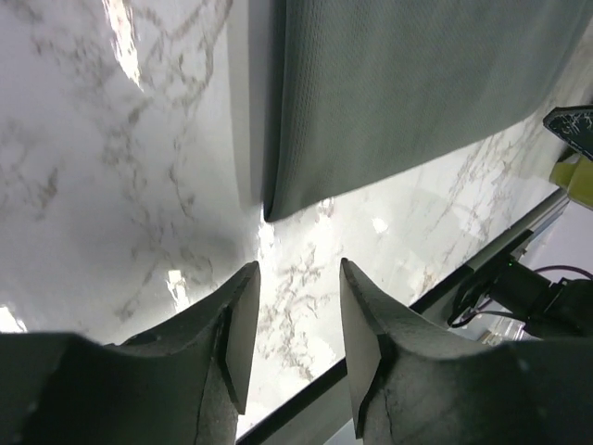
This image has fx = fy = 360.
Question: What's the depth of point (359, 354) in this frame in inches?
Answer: 3.8 inches

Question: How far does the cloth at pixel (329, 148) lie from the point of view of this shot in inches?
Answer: 5.6 inches

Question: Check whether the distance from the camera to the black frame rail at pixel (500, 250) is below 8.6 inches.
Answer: no

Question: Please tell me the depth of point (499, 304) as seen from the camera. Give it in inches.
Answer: 21.2 inches

